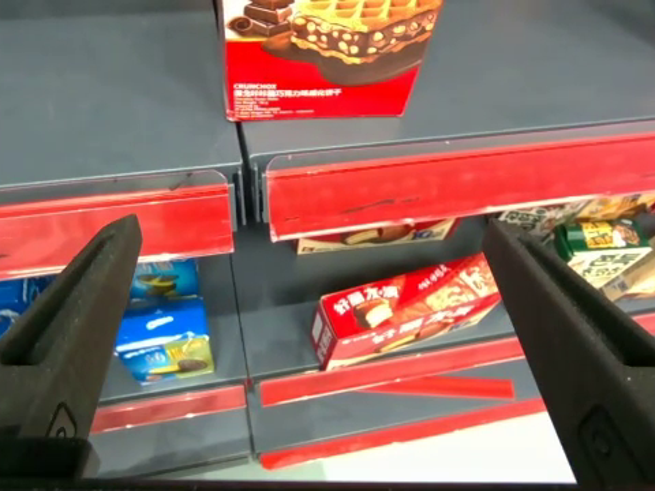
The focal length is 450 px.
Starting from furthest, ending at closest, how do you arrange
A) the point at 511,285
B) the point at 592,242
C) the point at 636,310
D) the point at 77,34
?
the point at 636,310, the point at 592,242, the point at 77,34, the point at 511,285

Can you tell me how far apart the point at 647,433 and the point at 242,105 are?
212mm

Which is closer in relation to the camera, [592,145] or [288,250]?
[592,145]

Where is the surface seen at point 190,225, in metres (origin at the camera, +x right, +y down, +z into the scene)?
(-0.074, -0.010, 0.231)

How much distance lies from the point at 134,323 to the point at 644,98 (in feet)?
1.603

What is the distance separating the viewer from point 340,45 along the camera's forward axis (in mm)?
212

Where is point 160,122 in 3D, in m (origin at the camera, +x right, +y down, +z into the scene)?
(-0.093, -0.068, 0.238)

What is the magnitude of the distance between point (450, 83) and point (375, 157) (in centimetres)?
7.7

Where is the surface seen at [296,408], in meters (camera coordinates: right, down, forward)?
(-0.058, 0.298, 0.810)

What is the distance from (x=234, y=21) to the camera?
19.1 centimetres

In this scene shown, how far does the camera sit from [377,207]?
261 millimetres

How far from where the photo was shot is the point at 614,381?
0.258 ft

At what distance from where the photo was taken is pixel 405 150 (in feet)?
0.826

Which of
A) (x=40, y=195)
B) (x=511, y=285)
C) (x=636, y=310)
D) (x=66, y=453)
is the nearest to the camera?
(x=66, y=453)

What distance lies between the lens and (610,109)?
287 millimetres

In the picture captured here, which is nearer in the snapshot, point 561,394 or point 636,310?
point 561,394

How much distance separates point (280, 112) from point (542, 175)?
6.39 inches

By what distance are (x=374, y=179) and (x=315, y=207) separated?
36mm

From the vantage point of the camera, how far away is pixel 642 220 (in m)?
0.742

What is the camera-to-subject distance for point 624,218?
2.327ft

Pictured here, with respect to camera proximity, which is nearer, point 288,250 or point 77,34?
point 77,34

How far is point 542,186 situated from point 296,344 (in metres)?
0.430

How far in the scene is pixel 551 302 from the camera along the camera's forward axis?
98 millimetres
